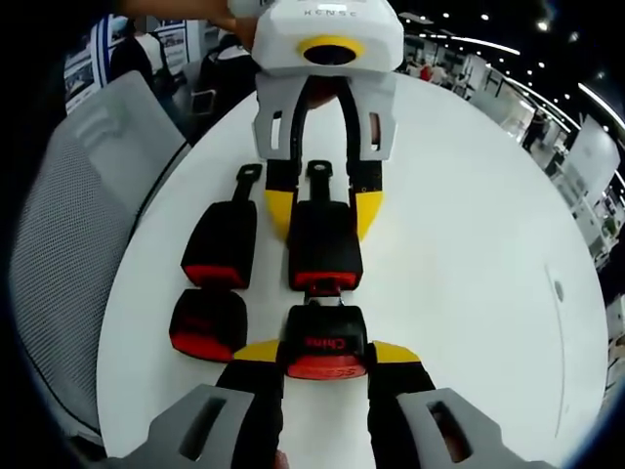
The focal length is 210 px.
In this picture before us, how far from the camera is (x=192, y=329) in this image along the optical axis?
10.7 cm

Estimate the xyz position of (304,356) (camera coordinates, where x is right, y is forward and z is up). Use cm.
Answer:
(-0.8, 10.1, -6.1)

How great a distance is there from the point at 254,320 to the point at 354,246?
0.094 meters

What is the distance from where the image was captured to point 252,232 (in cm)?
16.2

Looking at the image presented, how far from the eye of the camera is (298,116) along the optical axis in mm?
125

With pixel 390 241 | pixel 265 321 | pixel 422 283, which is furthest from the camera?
pixel 390 241

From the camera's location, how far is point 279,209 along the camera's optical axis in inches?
6.15

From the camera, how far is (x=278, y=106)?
113mm

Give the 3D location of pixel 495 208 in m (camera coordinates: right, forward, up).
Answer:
(0.284, 0.243, 0.056)

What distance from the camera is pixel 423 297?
0.161m

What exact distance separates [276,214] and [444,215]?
0.195m

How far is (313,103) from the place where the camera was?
5.34 inches

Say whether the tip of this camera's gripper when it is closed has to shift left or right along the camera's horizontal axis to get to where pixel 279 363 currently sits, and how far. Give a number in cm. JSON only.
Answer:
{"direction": "left", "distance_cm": 2.3}

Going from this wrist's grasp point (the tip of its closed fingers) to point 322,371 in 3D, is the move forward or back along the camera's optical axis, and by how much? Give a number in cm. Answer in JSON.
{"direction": "back", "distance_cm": 2.6}

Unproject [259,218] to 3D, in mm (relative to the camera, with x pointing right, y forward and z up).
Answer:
(-59, 197, 24)

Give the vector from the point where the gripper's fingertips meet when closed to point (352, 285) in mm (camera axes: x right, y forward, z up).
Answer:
(20, 24, 30)

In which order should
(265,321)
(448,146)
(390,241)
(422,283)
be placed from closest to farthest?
(265,321) < (422,283) < (390,241) < (448,146)

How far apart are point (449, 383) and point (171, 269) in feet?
0.876

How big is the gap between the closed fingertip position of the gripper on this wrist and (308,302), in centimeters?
2.7

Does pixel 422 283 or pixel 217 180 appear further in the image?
pixel 217 180

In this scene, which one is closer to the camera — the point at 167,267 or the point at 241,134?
the point at 167,267

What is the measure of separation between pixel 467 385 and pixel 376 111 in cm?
23.1

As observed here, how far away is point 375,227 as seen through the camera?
20.0 cm

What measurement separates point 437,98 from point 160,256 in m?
1.058

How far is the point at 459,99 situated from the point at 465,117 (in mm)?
554

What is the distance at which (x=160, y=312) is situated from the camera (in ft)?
0.447

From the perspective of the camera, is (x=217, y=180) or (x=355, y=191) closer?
(x=355, y=191)
